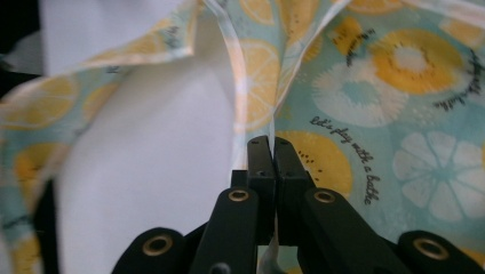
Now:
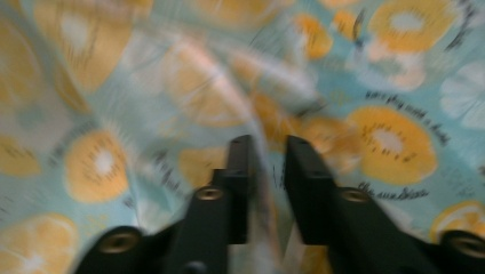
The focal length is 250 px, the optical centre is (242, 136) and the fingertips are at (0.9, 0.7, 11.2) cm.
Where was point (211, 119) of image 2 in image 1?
out of view
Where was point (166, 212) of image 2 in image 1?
[469, 156]
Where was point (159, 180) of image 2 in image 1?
[446, 121]
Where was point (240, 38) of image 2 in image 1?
out of view
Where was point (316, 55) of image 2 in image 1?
out of view
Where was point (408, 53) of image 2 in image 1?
out of view
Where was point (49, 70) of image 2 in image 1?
out of view
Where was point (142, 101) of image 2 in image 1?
[439, 17]
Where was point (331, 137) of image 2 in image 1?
out of view
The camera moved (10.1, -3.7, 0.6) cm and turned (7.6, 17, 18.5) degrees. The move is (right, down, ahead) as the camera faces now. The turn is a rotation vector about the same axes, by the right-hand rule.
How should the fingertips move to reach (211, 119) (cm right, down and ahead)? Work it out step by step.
Same point in image 1: out of view, so can't triangulate
Estimated depth ≈ 14.0 cm
Right of the camera = (x - centre x) * depth / focal length = (211 - 242) * 14.0 / 250 = -1.7 cm
Down from the camera = (y - centre y) * depth / focal length = (119 - 136) * 14.0 / 250 = -1.0 cm
From the fingertips = (right, down, depth) - fingertips = (-1.7, -1.0, 14.0) - (0.9, 0.7, 11.2) = (-2.6, -1.7, 2.8) cm
Between the fingers? no
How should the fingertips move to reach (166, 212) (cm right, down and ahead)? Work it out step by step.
Same point in image 1: (469, 156)
Lens distortion: small
Without the rotation = (469, 156) rotated by (-7.6, -17, -18.5) degrees = (361, 133)
Disparity in x = 361 - 166 = 195 px
Pixels from centre = 361 - 242 = 119 px
Depth = (focal length * move right - pixels from centre * move ahead) / disparity = (250 * 10.1 - 119 * 0.6) / 195 = (2525 - 71.4) / 195 = 2453.6 / 195 = 12.6 cm
Right of the camera = (x - centre x) * depth / focal length = (166 - 242) * 12.6 / 250 = -3.8 cm
Down from the camera = (y - centre y) * depth / focal length = (212 - 136) * 12.6 / 250 = 3.8 cm
From the fingertips = (right, down, depth) - fingertips = (-3.8, 3.8, 12.6) - (0.9, 0.7, 11.2) = (-4.7, 3.1, 1.4) cm
Between the fingers? no
